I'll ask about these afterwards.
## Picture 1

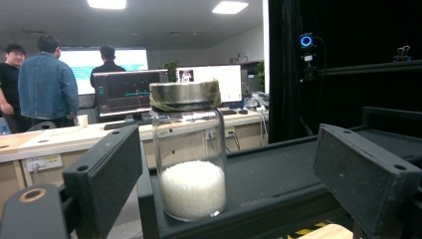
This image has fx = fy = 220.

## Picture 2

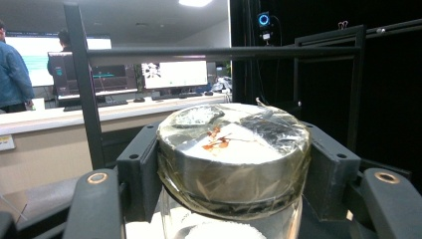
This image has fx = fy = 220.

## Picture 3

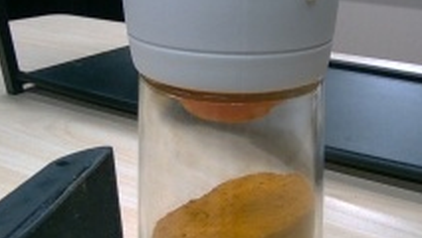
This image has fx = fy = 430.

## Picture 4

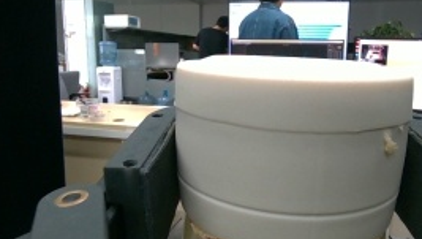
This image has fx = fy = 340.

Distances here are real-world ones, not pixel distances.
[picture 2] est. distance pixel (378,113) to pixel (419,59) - 0.8 feet
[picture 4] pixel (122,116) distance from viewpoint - 6.2 feet
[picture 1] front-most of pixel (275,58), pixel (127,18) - Pixel (275,58)
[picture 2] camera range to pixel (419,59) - 2.5 feet
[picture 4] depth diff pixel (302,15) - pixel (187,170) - 11.4 feet
